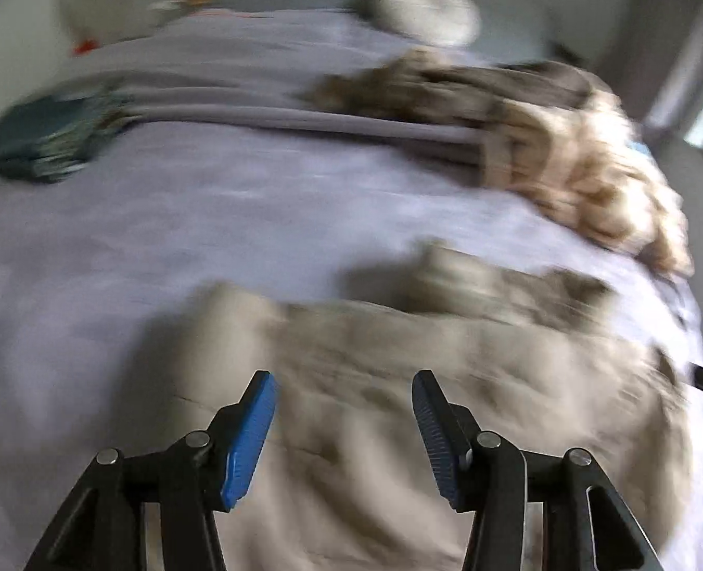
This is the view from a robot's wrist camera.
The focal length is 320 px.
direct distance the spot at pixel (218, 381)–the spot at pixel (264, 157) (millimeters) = 294
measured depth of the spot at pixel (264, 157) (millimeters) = 370
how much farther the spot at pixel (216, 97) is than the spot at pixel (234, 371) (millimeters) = 230
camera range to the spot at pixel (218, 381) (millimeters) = 174
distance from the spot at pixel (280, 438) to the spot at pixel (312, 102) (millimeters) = 489
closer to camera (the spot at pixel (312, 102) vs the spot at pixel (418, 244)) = spot at pixel (418, 244)
